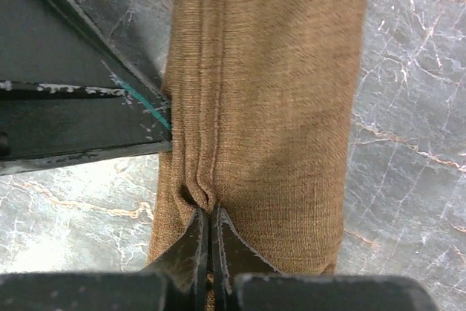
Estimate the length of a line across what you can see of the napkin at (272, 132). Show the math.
Actual span ≈ 7.8 cm
Edge pixels: (173, 123), (348, 139)
Span in the image = √((348 − 173)² + (139 − 123)²) = 176 px
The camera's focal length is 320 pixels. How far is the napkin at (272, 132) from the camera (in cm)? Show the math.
Distance from the camera = focal length × actual span ÷ span in the image = 320 × 7.8 ÷ 176 = 14.2 cm
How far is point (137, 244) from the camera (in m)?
0.166
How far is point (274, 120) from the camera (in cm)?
14.3
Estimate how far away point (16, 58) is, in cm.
9.5
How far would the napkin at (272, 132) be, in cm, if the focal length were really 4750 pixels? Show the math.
Distance from the camera = focal length × actual span ÷ span in the image = 4750 × 7.8 ÷ 176 = 210.5 cm
